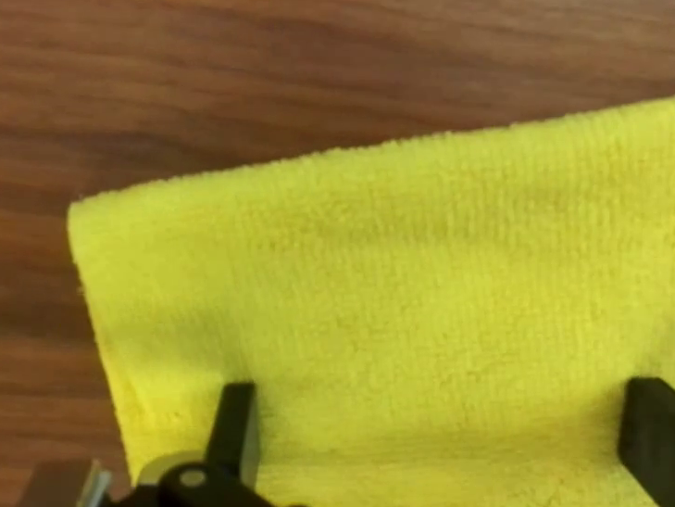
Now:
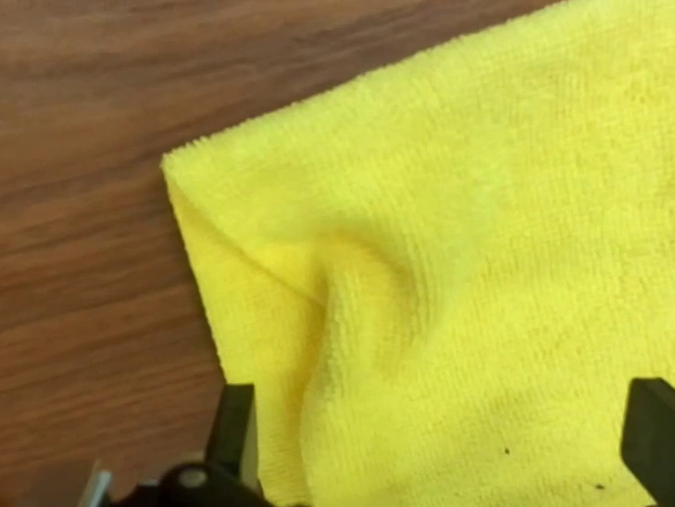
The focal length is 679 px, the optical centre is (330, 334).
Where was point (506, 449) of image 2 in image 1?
out of view
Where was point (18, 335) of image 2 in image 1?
out of view
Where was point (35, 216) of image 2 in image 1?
out of view
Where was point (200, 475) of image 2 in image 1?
on the gripper
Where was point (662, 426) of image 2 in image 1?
on the gripper
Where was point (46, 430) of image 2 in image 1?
out of view
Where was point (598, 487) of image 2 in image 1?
out of view
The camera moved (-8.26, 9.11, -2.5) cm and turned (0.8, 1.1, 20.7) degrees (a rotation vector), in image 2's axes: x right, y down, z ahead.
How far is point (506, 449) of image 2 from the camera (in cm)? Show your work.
Match in image 1: out of view, so can't triangulate
Estimated depth ≈ 20.2 cm
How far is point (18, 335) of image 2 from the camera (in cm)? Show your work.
Match in image 1: out of view, so can't triangulate
Estimated depth ≈ 18.4 cm
